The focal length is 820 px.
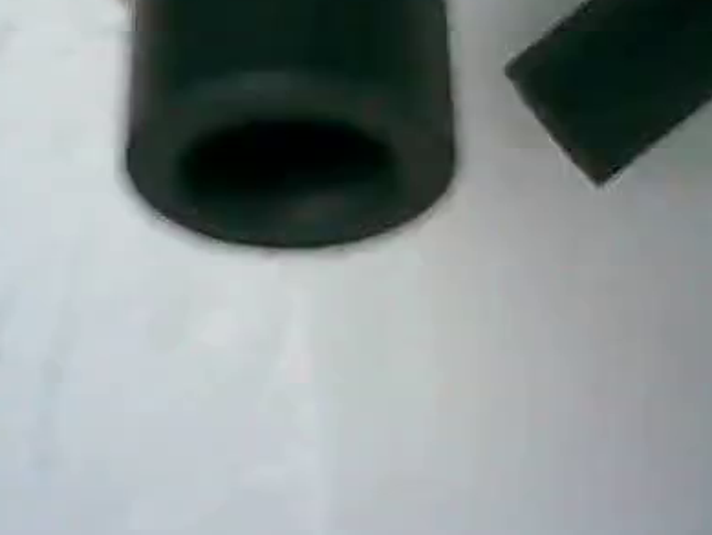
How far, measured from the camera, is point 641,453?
0.226 metres

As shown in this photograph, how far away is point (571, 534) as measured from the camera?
0.731 feet

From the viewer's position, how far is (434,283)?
23.5 centimetres

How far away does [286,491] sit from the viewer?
0.225 meters

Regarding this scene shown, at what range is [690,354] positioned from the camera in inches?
9.11

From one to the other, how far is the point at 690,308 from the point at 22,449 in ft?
0.614

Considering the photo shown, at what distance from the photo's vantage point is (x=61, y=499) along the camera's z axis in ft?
0.736

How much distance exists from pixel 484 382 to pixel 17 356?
13.1cm

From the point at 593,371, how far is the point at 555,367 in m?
0.010

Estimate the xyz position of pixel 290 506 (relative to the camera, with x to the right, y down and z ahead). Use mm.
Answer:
(-18, 63, 224)

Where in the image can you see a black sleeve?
[674, 35]

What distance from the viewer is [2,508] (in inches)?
8.82

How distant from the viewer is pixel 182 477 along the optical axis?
226mm

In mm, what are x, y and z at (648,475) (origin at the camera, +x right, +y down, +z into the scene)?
(76, 54, 225)

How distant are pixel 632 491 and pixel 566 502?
0.057ft
